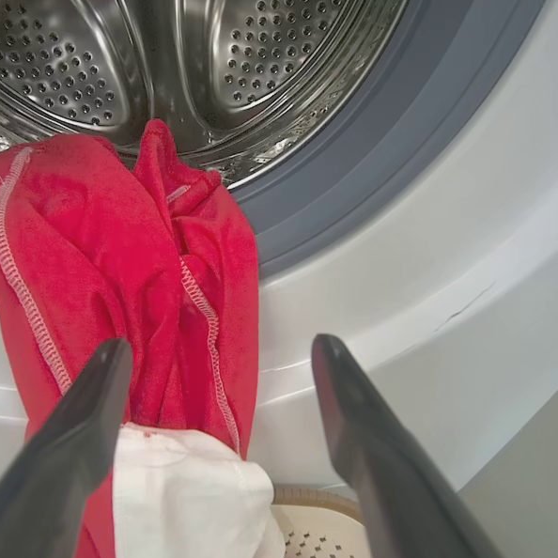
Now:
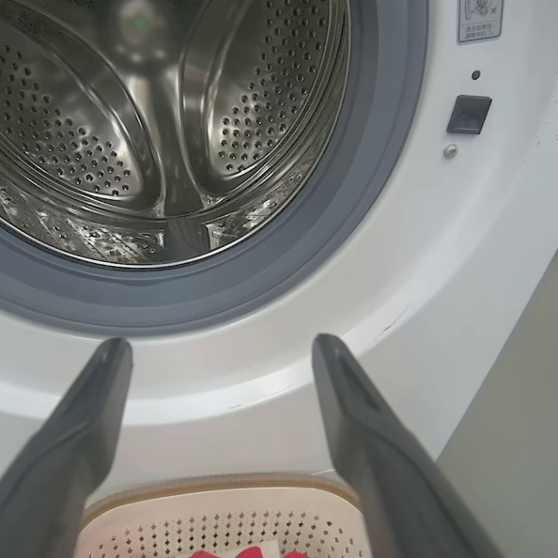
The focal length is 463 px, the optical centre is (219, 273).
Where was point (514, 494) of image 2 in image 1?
[546, 505]
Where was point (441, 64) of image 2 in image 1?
out of view
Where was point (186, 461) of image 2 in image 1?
hidden
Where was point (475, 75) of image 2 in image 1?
out of view
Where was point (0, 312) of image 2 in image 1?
out of view
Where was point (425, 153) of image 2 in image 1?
out of view
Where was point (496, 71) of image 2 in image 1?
out of view
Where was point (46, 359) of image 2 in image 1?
out of view
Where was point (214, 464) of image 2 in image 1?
hidden
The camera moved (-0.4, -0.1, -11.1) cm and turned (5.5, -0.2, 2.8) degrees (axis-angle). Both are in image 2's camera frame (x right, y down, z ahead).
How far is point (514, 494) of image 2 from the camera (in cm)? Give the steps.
In image 1: (546, 505)
Lens distortion: too large to triangulate
Depth ≈ 56.6 cm
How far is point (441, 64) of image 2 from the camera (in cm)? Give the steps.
In image 1: out of view, so can't triangulate
Depth ≈ 25.2 cm
